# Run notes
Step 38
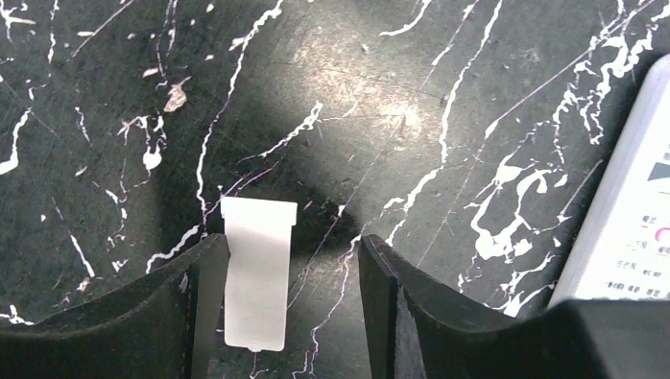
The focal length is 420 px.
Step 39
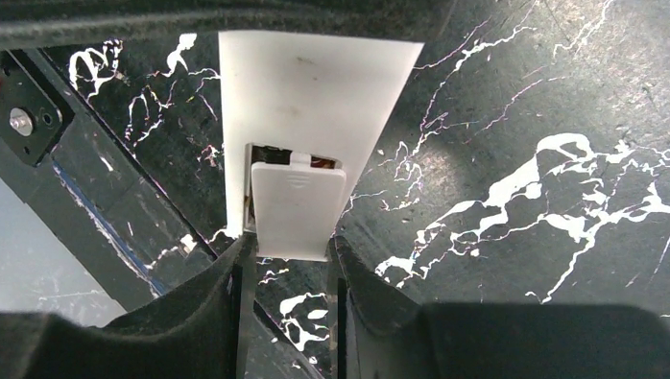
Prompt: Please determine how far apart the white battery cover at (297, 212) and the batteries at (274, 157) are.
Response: 2.7 centimetres

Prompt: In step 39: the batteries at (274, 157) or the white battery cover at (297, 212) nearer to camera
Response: the batteries

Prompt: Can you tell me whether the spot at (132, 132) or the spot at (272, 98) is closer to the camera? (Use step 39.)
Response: the spot at (272, 98)

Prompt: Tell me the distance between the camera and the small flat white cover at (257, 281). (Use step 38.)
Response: 15.5 centimetres

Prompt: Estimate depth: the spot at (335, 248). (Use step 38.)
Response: 16.0 centimetres

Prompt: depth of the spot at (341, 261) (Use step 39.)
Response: 11.4 centimetres

